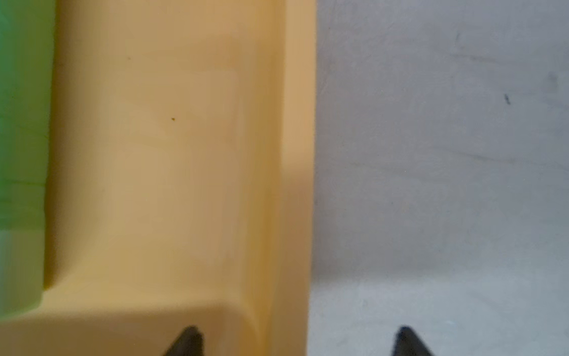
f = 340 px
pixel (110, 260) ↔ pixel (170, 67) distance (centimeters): 8
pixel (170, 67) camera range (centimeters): 16
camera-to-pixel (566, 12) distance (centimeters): 17
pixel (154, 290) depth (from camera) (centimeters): 15
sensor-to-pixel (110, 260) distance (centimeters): 15
